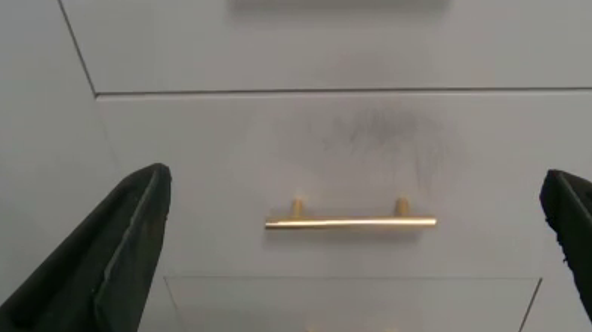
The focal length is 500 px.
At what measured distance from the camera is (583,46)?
0.369m

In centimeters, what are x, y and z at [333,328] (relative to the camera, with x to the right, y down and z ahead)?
(5.0, 21.9, 65.2)

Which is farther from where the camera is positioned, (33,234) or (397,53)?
(33,234)

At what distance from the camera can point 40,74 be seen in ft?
1.338

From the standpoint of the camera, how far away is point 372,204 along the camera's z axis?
0.491m

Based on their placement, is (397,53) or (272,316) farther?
(272,316)

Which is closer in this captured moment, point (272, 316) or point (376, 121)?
point (376, 121)

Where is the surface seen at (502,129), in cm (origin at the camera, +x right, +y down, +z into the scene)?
(17.9, -3.2, 42.2)

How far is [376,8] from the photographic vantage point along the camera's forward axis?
0.360m

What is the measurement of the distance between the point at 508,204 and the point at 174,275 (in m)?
0.386

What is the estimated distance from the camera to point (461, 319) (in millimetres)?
628

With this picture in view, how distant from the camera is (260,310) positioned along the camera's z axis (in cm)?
63.9

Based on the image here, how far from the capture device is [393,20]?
36.4 centimetres

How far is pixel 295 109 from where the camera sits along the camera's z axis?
0.419 meters

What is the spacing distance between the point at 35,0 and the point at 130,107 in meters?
0.102

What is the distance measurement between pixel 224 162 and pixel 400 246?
0.217m

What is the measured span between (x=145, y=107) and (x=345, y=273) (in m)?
0.296

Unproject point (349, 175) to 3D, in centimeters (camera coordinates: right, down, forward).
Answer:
(5.1, 0.9, 46.7)

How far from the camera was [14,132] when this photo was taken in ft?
1.477

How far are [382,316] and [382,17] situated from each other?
1.328ft

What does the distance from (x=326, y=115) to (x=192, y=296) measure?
12.89 inches
